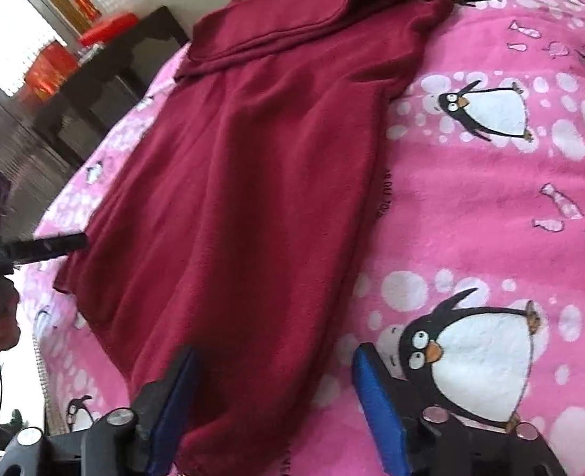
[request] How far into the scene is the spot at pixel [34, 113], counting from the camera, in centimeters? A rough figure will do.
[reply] 160
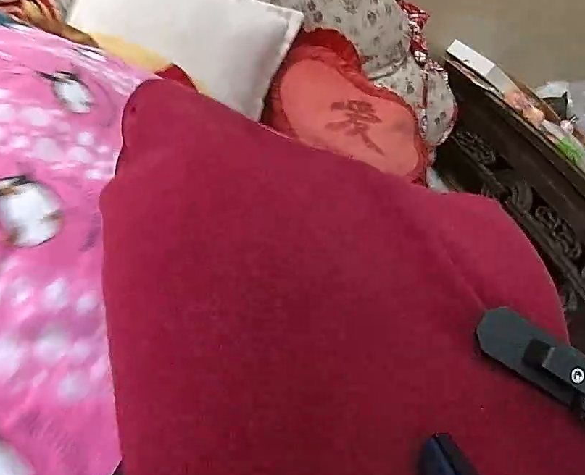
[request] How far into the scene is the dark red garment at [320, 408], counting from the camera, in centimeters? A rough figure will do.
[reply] 10
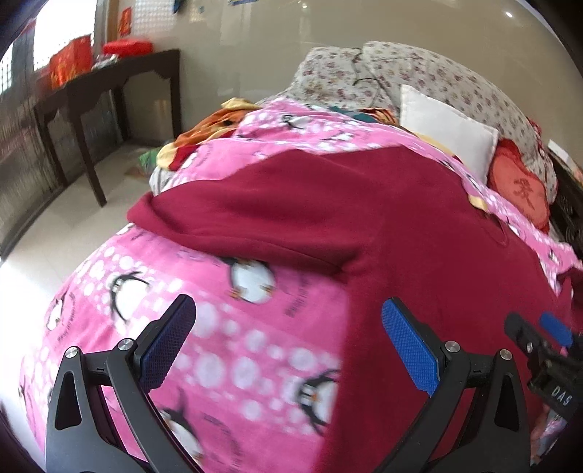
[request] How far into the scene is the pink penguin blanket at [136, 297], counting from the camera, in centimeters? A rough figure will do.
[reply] 15
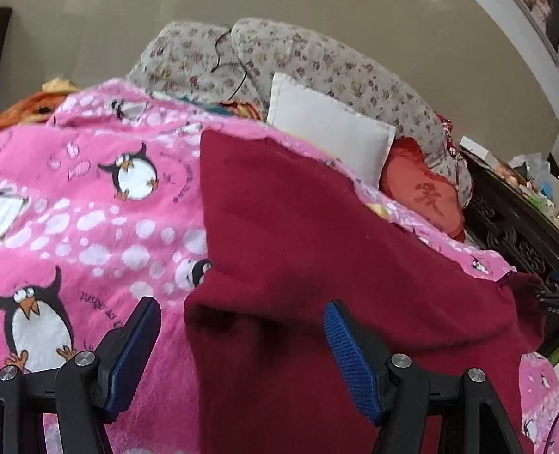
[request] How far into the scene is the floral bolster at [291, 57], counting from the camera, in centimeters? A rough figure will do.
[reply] 75
